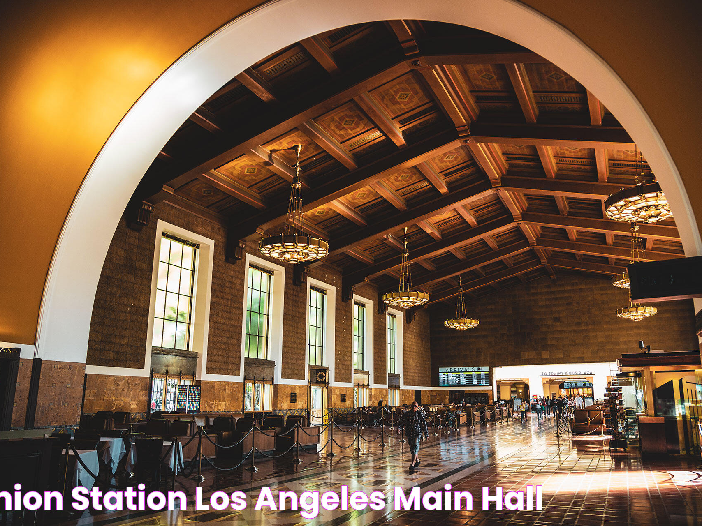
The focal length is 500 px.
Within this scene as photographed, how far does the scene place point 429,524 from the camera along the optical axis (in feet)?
16.0

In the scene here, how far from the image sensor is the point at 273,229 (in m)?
15.8

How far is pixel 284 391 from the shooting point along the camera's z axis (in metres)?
15.8

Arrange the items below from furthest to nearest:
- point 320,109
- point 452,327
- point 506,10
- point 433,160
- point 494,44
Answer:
point 452,327 > point 433,160 > point 320,109 > point 494,44 > point 506,10

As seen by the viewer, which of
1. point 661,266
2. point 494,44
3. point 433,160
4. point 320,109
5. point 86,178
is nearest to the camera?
point 661,266

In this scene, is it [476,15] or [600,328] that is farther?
[600,328]

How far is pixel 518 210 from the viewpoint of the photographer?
16.9 metres

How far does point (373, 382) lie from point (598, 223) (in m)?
10.8

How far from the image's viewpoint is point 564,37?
4088 millimetres

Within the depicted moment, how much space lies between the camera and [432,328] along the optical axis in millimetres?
27907

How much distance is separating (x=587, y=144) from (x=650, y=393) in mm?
5456

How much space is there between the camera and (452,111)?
10393 millimetres

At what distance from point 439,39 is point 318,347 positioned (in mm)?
12361

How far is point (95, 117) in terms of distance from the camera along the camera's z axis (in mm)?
5584

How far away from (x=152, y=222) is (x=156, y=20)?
728cm

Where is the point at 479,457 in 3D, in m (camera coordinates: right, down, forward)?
(2.50, 3.80, 9.77)

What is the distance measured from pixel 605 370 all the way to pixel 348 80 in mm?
21684

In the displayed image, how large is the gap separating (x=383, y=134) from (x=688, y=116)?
8.18 metres

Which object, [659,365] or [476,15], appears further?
[659,365]

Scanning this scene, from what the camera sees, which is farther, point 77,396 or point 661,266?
point 77,396

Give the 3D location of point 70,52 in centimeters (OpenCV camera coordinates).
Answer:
(-279, -209, 502)

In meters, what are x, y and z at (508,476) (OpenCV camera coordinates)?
(2.38, 3.23, 7.59)

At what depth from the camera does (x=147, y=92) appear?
18.3 ft
